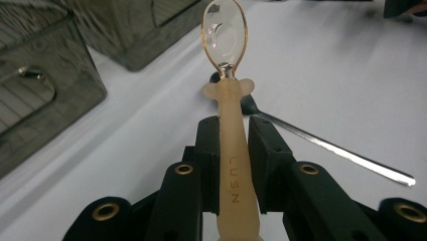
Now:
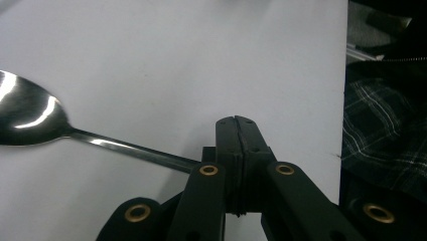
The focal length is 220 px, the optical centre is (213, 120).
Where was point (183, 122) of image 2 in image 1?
[320, 120]
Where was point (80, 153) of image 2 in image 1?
hidden
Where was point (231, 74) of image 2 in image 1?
[348, 97]
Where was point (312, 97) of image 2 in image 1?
[408, 121]
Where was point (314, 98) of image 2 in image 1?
[410, 122]
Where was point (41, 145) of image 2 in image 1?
[243, 117]
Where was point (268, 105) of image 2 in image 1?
[375, 121]
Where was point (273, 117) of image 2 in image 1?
[379, 129]
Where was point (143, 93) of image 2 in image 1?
[294, 100]
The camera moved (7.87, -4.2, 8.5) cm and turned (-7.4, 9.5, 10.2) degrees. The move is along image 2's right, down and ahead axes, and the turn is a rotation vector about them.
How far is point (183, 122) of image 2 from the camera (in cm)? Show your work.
Match in image 1: (320, 120)
Lens distortion: small
Corrected for the turn = (320, 120) rotated by (7.4, -9.5, -10.2) degrees = (275, 77)
Shift in x = 275 - 183 = 92 px
Pixels from centre = 275 - 213 = 62 px
Depth = (focal length × move right - pixels from centre × move ahead) / shift = (220 × 7.87 - 62 × 8.5) / 92 = (1731.4 - 527) / 92 = 1204.4 / 92 = 13.1 cm
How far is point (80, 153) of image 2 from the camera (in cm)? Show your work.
Match in image 1: hidden, so can't triangulate
Depth by eye ≈ 11.1 cm
